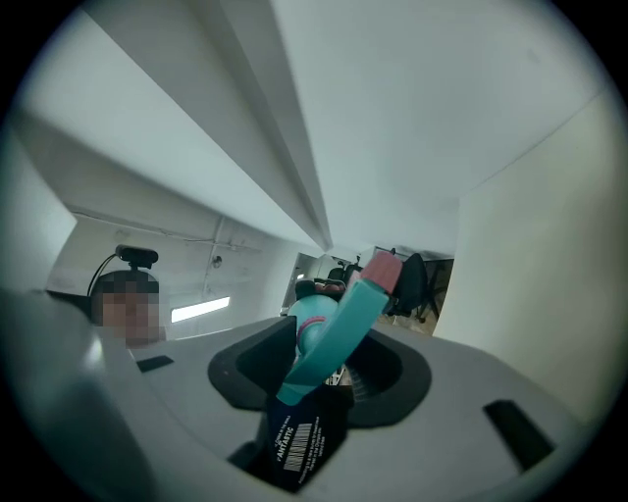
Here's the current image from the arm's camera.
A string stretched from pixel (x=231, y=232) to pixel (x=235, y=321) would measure 261cm.
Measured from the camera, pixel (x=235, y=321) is 347cm away.
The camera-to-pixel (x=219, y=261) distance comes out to 201cm.
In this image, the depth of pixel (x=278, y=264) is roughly 351cm.
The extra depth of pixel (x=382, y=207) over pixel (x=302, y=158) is 20cm.
